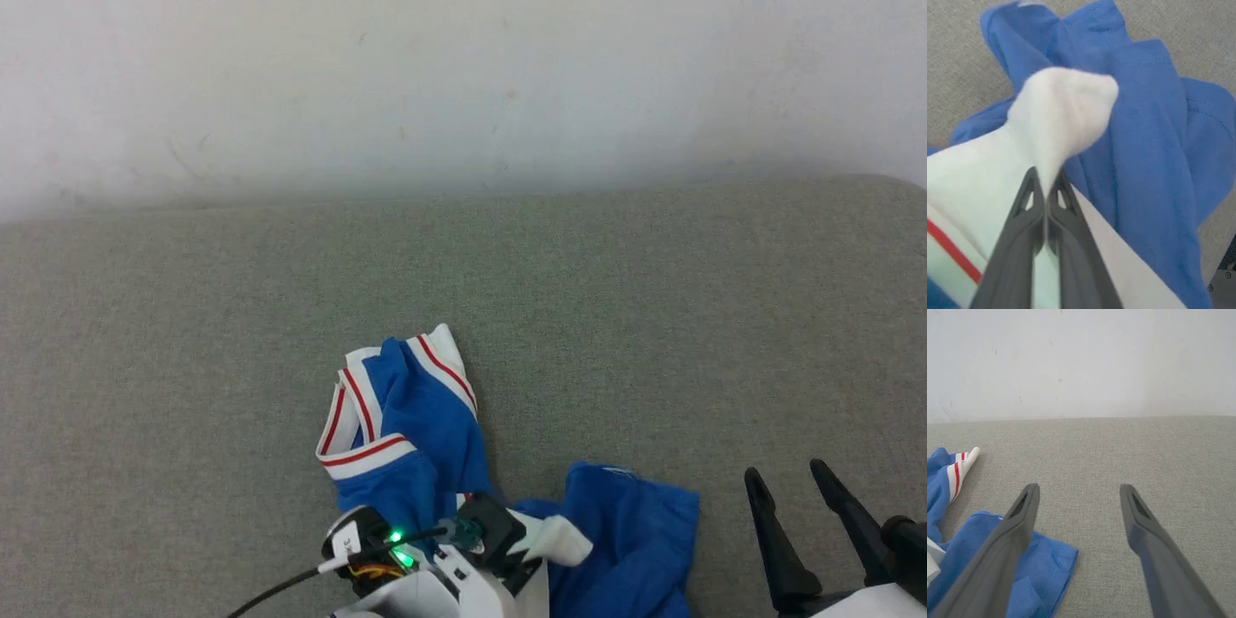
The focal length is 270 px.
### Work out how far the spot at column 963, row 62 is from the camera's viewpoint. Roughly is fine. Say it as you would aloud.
Sixteen centimetres

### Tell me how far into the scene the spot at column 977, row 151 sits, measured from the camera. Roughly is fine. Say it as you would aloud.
Twelve centimetres

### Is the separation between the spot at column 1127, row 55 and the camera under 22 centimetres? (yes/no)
Yes

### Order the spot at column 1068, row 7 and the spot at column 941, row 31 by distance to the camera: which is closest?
The spot at column 941, row 31

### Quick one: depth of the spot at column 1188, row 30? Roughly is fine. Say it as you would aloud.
Twenty-two centimetres

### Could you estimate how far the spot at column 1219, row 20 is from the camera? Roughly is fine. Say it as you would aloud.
Twenty-three centimetres

